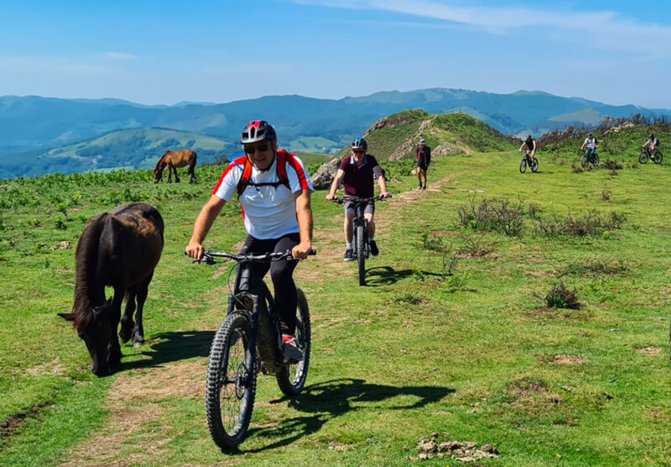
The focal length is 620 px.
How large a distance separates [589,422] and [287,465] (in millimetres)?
2937

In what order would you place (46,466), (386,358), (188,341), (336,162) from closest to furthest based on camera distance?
(46,466)
(386,358)
(188,341)
(336,162)

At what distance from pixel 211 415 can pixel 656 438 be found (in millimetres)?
3926

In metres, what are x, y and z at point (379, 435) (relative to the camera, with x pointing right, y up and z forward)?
(0.42, -1.92, 5.92)

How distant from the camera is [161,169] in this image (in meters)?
36.3

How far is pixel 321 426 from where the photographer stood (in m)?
6.32

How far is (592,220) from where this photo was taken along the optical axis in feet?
69.6

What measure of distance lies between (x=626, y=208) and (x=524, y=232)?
8.95 m

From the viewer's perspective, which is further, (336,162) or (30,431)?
(336,162)

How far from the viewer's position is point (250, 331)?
6133mm

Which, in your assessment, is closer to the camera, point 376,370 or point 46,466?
point 46,466

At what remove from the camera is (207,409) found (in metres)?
5.49

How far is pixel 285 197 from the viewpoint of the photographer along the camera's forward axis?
21.8 ft

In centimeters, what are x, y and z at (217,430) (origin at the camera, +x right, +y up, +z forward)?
(-106, -176, 557)

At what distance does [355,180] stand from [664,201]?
1991 centimetres

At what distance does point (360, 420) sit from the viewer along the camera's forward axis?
638cm

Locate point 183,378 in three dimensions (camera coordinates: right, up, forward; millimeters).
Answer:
(-2122, -2021, 8680)

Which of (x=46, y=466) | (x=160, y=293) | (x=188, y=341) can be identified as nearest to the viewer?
(x=46, y=466)

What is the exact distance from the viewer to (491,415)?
20.4 feet

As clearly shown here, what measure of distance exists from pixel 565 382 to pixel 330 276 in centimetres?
858

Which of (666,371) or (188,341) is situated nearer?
(666,371)

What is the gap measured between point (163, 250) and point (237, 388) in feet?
41.8

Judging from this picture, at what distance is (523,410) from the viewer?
6.27m
